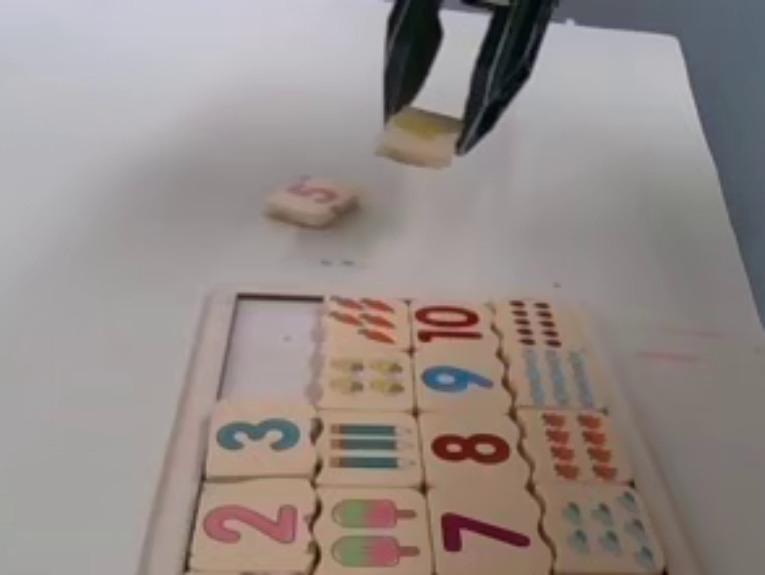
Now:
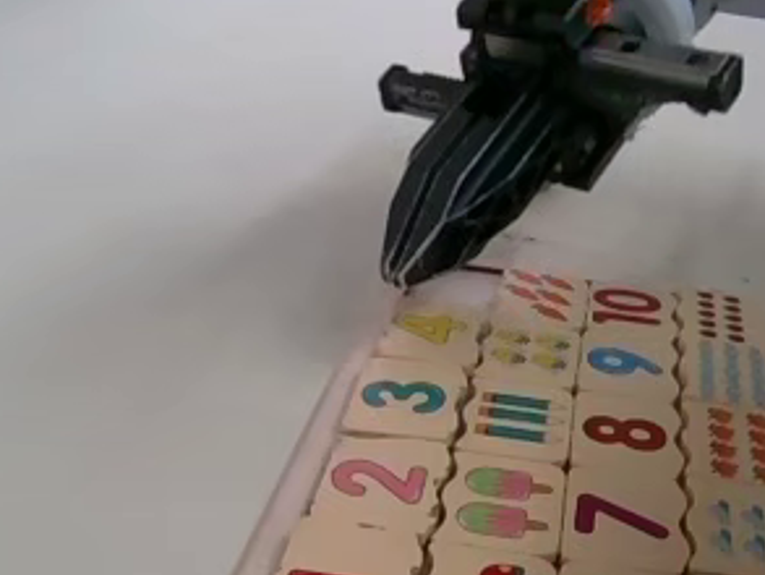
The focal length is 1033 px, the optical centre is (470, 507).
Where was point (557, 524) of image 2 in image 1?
[427, 546]
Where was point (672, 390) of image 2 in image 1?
[505, 401]
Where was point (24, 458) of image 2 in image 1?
out of view
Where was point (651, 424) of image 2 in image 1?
[493, 437]
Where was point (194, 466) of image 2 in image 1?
[58, 536]
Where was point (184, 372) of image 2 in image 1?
[24, 438]
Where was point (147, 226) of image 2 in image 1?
out of view
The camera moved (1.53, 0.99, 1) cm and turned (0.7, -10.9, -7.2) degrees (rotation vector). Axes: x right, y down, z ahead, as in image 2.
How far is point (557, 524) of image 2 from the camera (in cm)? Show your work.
Same point in image 1: (427, 546)
Lens distortion: small
With the camera's turn undone = (427, 546) rotated by (-0.7, 10.9, 7.2) degrees = (619, 566)
Shift in x = 619 - 557 = 62 px
Pixels from centre = 619 - 470 = 149 px
Depth = (focal length × move right - pixels from centre × move ahead) / shift = (1033 × 1.53 - 149 × 1) / 62 = (1580.49 - 149) / 62 = 1431.49 / 62 = 23.1 cm
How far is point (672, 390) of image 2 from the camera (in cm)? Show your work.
Same point in image 1: (505, 401)
Lens distortion: small
With the camera's turn undone = (505, 401) rotated by (-0.7, 10.9, 7.2) degrees = (718, 429)
Shift in x = 718 - 672 = 46 px
Pixels from centre = 718 - 470 = 248 px
Depth = (focal length × move right - pixels from centre × move ahead) / shift = (1033 × 1.53 - 248 × 1) / 46 = (1580.49 - 248) / 46 = 1332.49 / 46 = 29.0 cm
